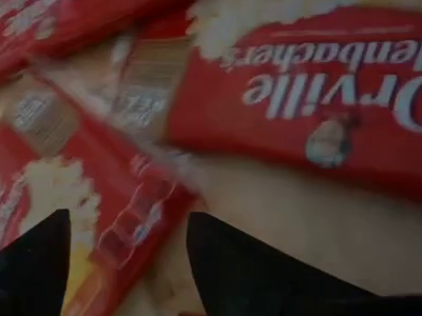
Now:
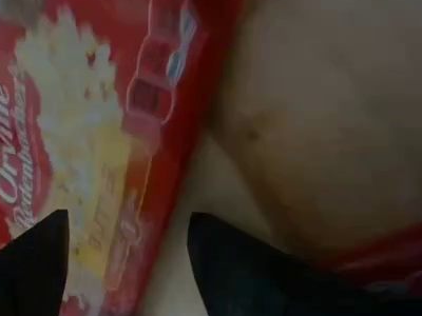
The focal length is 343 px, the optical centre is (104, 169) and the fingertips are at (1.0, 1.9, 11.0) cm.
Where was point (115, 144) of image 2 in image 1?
[78, 268]
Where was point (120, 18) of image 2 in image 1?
[114, 187]
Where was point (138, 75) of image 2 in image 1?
[113, 228]
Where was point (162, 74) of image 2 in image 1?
[129, 235]
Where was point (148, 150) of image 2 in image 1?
[100, 280]
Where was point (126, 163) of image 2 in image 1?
[79, 283]
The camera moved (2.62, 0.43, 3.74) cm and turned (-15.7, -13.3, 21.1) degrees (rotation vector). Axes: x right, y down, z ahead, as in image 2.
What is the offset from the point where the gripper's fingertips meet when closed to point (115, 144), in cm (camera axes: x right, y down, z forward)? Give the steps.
Match in image 1: (78, 268)
Lens distortion: small
Without the rotation = (78, 268) rotated by (15.7, 13.3, -21.1) degrees = (176, 162)
Disparity in x = 176 - 115 = 61 px
Pixels from centre = 176 - 104 = 72 px
Depth = (focal length * move right - pixels from centre * move ahead) / disparity = (343 * 2.62 - 72 * 3.74) / 61 = (898.66 - 269.28) / 61 = 629.38 / 61 = 10.3 cm
Right of the camera = (x - centre x) * depth / focal length = (115 - 104) * 10.3 / 343 = 0.3 cm
Down from the camera = (y - centre y) * depth / focal length = (144 - 169) * 10.3 / 343 = -0.8 cm
From the fingertips = (right, down, depth) - fingertips = (0.3, -0.8, 10.3) - (1.0, 1.9, 11.0) = (-0.7, -2.7, -0.7) cm
Between the fingers? no
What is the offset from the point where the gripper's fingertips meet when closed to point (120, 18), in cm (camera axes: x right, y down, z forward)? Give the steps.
Match in image 1: (114, 187)
Lens distortion: small
Without the rotation = (114, 187) rotated by (15.7, 13.3, -21.1) degrees = (184, 72)
Disparity in x = 184 - 120 = 64 px
Pixels from centre = 184 - 104 = 80 px
Depth = (focal length * move right - pixels from centre * move ahead) / disparity = (343 * 2.62 - 80 * 3.74) / 64 = (898.66 - 299.2) / 64 = 599.46 / 64 = 9.4 cm
Right of the camera = (x - centre x) * depth / focal length = (120 - 104) * 9.4 / 343 = 0.4 cm
Down from the camera = (y - centre y) * depth / focal length = (18 - 169) * 9.4 / 343 = -4.1 cm
From the fingertips = (right, down, depth) - fingertips = (0.4, -4.1, 9.4) - (1.0, 1.9, 11.0) = (-0.6, -6.0, -1.6) cm
Between the fingers? no
